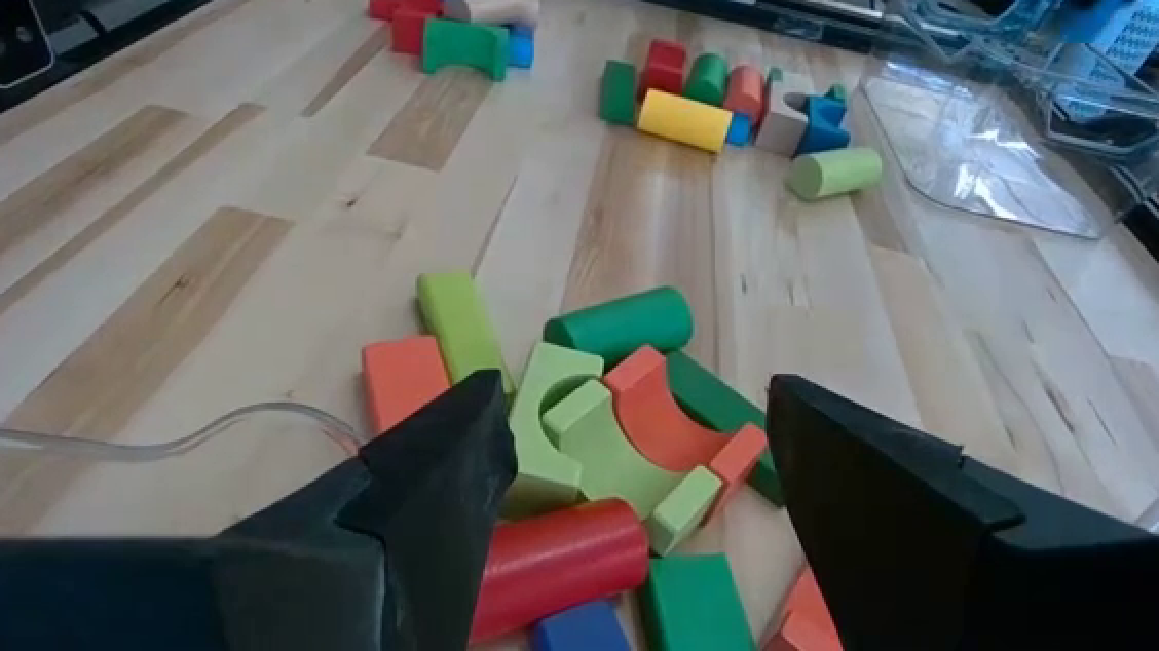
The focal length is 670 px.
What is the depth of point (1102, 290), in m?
0.428
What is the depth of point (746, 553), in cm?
24.2
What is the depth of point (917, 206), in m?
0.469
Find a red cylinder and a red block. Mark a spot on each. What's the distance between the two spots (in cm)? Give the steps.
Red cylinder: pixel (570, 557), depth ≈ 20.0 cm
Red block: pixel (664, 62), depth ≈ 47.6 cm
Difference across the image ≈ 24.9 cm
Depth difference = 47.6 - 20.0 = 27.6 cm
Straight-line distance = √(difference across the image² + depth difference²) = √(24.9² + 27.6²) = 37.2 cm
